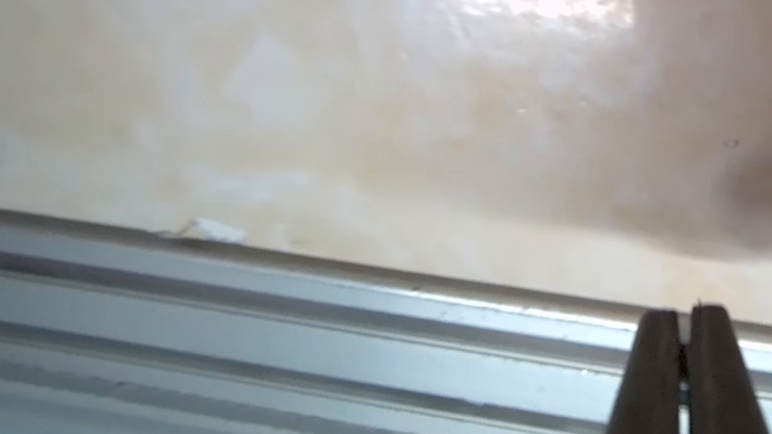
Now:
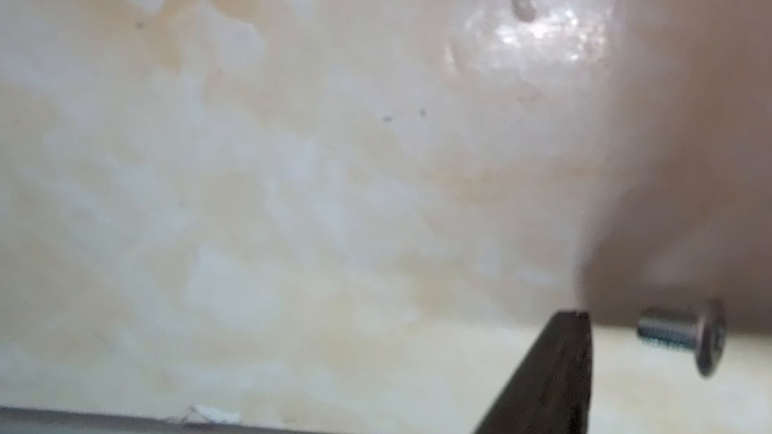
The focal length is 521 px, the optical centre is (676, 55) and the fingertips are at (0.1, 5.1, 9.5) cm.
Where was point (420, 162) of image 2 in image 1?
out of view
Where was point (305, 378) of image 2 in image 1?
[329, 194]
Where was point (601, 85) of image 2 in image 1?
out of view
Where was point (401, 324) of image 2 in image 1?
[450, 138]
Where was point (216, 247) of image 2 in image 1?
[276, 34]
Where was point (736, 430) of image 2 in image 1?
[750, 279]
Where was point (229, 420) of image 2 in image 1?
[231, 238]
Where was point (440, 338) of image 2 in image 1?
[485, 158]
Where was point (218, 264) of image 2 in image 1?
[273, 53]
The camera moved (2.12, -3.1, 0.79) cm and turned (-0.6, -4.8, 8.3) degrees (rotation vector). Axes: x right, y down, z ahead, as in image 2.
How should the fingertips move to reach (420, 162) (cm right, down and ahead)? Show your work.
In image 1: out of view, so can't triangulate
Depth by eye ≈ 9.1 cm
Right of the camera ≈ -4.5 cm
Down from the camera ≈ 1.7 cm
From the fingertips = (right, down, depth) - fingertips = (-4.5, 1.7, 9.1) - (0.1, 5.1, 9.5) = (-4.6, -3.4, -0.4) cm
Between the fingers? no
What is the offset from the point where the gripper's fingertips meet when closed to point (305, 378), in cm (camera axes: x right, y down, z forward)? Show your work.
In image 1: (329, 194)
Lens distortion: small
Corrected for the turn = (329, 194) rotated by (0.6, 4.8, -8.3) degrees = (411, 225)
Shift in y = 225 - 378 = -153 px
Pixels from centre = 225 - 55 = 170 px
Depth = (focal length × move down - pixels from centre × move ahead) / shift = (521 × (-3.1) - 170 × 0.79) / (-153) = (-1615.1 - 134.3) / (-153) = -1749.4 / (-153) = 11.4 cm
Right of the camera ≈ -8.2 cm
Down from the camera ≈ 6.6 cm
From the fingertips = (right, down, depth) - fingertips = (-8.2, 6.6, 11.4) - (0.1, 5.1, 9.5) = (-8.3, 1.5, 1.9) cm
Between the fingers? no
